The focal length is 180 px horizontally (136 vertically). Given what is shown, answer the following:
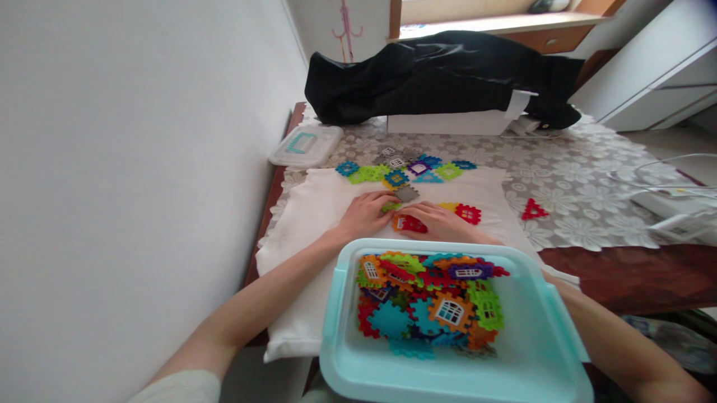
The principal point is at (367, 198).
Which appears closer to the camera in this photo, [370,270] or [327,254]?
[370,270]

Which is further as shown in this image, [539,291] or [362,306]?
[362,306]

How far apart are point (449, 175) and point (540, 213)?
0.704 ft

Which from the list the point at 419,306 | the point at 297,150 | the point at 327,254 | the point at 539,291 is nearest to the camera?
the point at 539,291

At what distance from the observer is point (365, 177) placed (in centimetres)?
44.6

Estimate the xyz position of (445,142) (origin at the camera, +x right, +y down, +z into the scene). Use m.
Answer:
(0.239, -0.227, 0.543)

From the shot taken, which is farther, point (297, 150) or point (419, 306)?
point (297, 150)

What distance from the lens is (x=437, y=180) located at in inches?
17.57

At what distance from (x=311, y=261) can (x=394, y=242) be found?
0.15 m

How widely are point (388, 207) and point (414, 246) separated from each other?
0.18m

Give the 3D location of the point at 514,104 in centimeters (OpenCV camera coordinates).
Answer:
(34.1, -28.8, 41.0)

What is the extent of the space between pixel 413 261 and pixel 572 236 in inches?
14.28

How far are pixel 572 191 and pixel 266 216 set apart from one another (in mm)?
723

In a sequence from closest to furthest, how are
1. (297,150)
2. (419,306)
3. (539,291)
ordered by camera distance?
(539,291) < (419,306) < (297,150)

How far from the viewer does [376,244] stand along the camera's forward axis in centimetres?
23.5

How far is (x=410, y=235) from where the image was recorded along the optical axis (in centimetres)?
34.4

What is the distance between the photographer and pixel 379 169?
45.5 centimetres

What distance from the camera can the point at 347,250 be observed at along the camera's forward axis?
0.23 metres

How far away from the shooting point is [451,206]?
398 mm

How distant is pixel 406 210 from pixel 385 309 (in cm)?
20.7

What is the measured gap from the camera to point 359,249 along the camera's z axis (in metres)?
0.23

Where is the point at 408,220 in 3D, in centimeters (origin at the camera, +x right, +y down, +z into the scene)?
(8.7, 6.2, 38.0)

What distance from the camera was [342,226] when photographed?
33.3 cm
